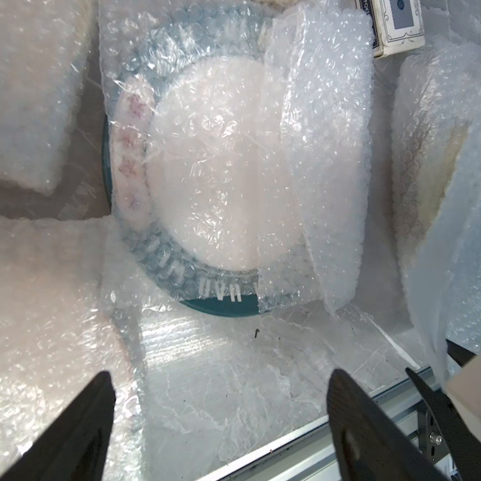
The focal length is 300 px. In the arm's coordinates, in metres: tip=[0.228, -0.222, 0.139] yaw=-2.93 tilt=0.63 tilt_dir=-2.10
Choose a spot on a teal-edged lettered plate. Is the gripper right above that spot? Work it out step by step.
Teal-edged lettered plate: at (222, 162)
Going straight down, the gripper lands at: (154, 304)
Error right in the picture ~ 0.046 m
Error up in the picture ~ 0.082 m
Picture right, in the arm's axes = (cos(yaw), sin(yaw)) = (cos(-2.93), sin(-2.93)) = (-0.978, -0.210)
Picture up, in the arm's axes = (-sin(yaw), cos(yaw)) = (0.210, -0.978)
Move = error right * picture right + error up * picture up = 0.046 * (-0.978, -0.210) + 0.082 * (0.210, -0.978) = (-0.028, -0.090) m
New position = tip + move = (0.228, -0.222) + (-0.028, -0.090) = (0.200, -0.312) m
Distance to move = sqrt((-0.028)**2 + (-0.090)**2) = 0.094 m
Lined up (within 0.02 m)? 0.094 >= 0.02, so no
